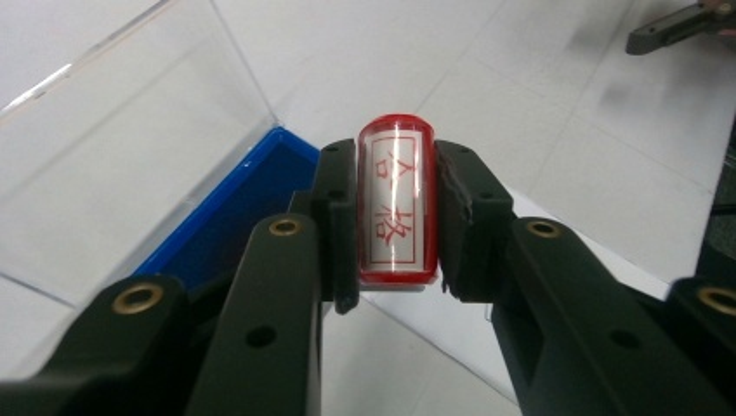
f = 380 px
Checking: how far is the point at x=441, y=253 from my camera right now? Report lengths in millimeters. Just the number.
102
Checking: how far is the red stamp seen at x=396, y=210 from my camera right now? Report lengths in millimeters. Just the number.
101
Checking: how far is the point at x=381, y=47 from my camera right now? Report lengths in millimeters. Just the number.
281
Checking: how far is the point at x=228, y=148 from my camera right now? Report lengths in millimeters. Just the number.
232
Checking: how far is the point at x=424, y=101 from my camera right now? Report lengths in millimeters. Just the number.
264
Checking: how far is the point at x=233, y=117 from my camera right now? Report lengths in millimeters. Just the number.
241
